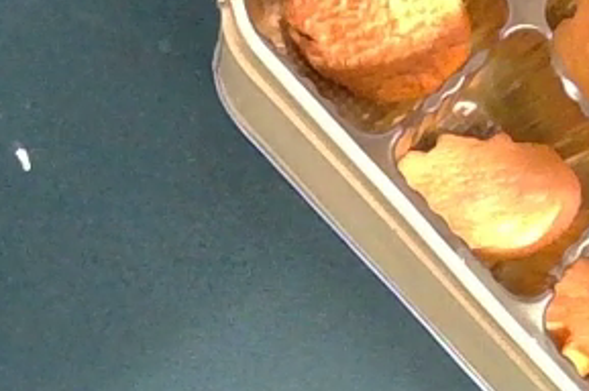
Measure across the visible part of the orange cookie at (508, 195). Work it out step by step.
Actual span ≈ 3.1 cm
Endpoints: (450, 134), (551, 240)
Span in pixels = √((551 − 450)² + (240 − 134)²) = 146 px
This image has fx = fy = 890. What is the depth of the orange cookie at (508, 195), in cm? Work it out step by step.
Depth = focal length × actual span / span in pixels = 890 × 3.1 / 146 = 18.9 cm
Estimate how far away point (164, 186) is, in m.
0.213
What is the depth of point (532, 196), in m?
0.188
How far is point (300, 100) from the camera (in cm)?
16.2
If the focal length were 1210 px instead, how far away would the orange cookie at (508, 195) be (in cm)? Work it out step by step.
Depth = focal length × actual span / span in pixels = 1210 × 3.1 / 146 = 25.7 cm
